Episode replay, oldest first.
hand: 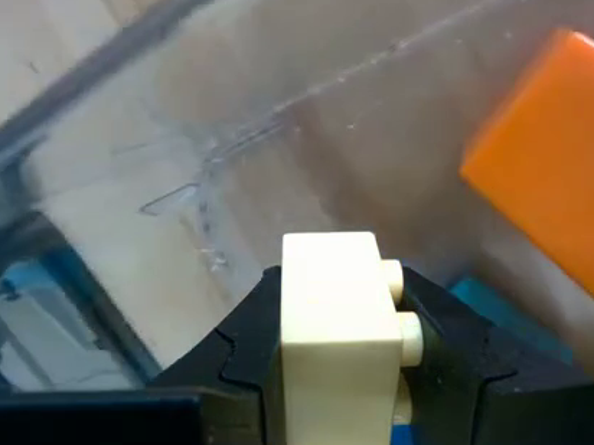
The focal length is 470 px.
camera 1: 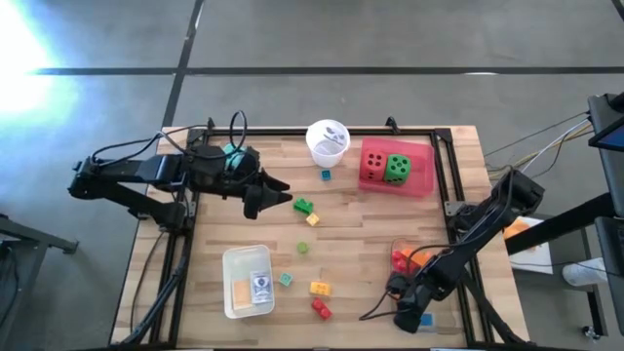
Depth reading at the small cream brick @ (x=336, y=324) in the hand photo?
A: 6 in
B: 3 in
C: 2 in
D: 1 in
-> B: 3 in
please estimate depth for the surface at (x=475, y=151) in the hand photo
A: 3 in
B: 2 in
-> A: 3 in
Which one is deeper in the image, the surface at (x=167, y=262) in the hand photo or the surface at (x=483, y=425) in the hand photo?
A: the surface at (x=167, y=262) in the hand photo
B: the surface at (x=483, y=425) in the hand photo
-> A: the surface at (x=167, y=262) in the hand photo
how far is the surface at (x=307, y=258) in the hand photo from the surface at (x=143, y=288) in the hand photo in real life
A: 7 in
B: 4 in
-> B: 4 in
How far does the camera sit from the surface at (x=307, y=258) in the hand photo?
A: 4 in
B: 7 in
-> A: 4 in
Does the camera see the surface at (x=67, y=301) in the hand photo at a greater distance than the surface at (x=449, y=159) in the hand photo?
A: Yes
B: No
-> A: Yes
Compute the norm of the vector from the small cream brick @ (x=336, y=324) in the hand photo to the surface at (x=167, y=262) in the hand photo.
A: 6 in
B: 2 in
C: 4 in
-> C: 4 in
